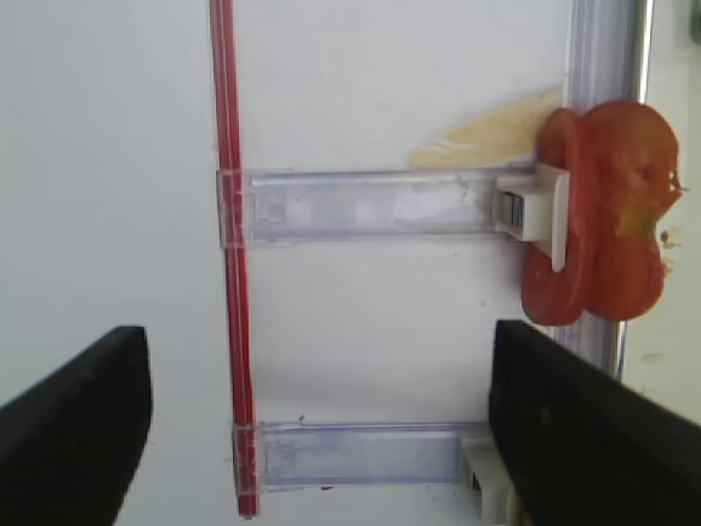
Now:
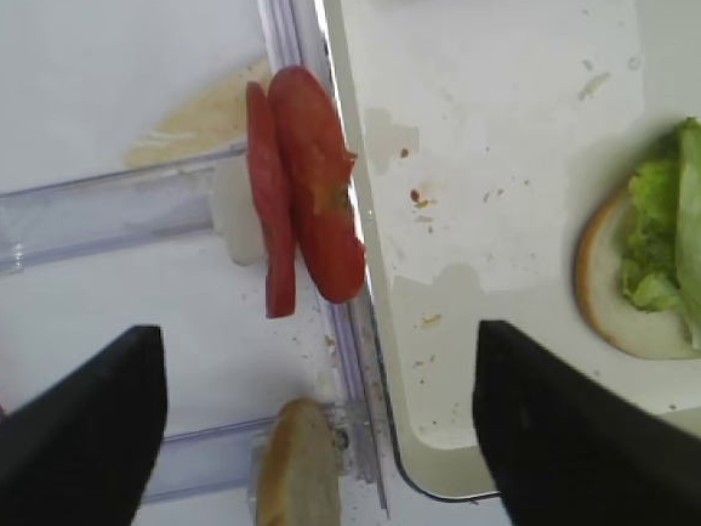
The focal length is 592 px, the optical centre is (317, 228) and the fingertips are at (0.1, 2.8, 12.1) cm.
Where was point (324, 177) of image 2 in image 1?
[640, 204]
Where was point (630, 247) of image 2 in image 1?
out of view
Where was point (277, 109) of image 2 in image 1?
[594, 136]
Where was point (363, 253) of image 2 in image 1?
[663, 277]
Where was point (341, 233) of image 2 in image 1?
[646, 257]
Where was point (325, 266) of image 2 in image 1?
[612, 285]
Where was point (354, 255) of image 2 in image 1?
[657, 278]
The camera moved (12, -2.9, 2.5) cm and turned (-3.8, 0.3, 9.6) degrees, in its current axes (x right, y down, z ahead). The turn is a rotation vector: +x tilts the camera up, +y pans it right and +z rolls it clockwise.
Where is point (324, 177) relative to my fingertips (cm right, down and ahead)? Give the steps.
Same point in image 1: (640, 204)
Lens distortion: small
Corrected for the turn = (640, 204) rotated by (3.8, -0.3, -9.6) degrees = (627, 111)
Disparity in x = 627 - 324 = 303 px
Pixels from centre = 627 - 317 = 310 px
Depth = (focal length * move right - pixels from centre * move ahead) / disparity = (592 * 12 - 310 * 2.5) / 303 = (7104 - 775) / 303 = 6329 / 303 = 20.9 cm
Right of the camera = (x - centre x) * depth / focal length = (324 - 317) * 20.9 / 592 = 0.2 cm
Down from the camera = (y - centre y) * depth / focal length = (177 - 228) * 20.9 / 592 = -1.8 cm
From the fingertips = (right, down, depth) - fingertips = (0.2, -1.8, 20.9) - (0.1, 2.8, 12.1) = (0.1, -4.6, 8.8) cm
Between the fingers? no
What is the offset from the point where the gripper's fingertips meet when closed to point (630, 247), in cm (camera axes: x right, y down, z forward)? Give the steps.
Same point in image 1: out of view, so can't triangulate
Depth ≈ 24.0 cm
Right of the camera ≈ 12.5 cm
Down from the camera ≈ 0.8 cm
From the fingertips = (right, down, depth) - fingertips = (12.5, 0.8, 24.0) - (0.1, 2.8, 12.1) = (12.4, -2.0, 11.9) cm
Between the fingers? no
